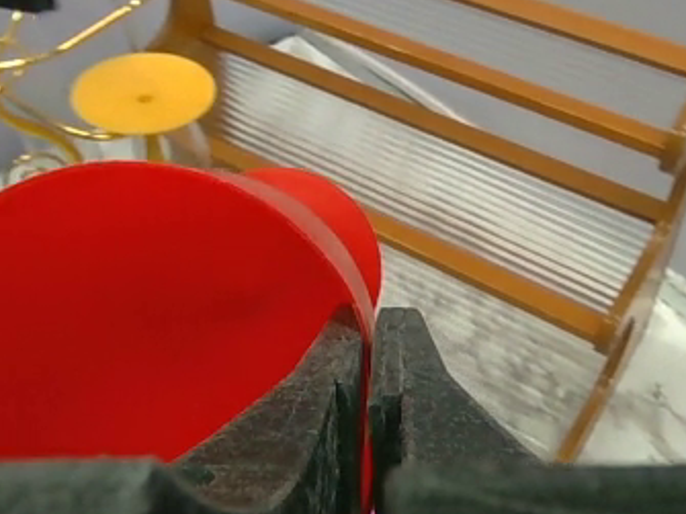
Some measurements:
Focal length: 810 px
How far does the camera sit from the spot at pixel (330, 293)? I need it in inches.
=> 5.8
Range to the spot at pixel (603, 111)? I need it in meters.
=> 0.468
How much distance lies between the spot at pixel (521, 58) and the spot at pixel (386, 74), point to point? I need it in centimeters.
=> 40.0
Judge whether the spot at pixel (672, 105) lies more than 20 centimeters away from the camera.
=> Yes
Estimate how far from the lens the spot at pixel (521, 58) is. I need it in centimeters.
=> 52.6
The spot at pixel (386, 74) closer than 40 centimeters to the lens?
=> No
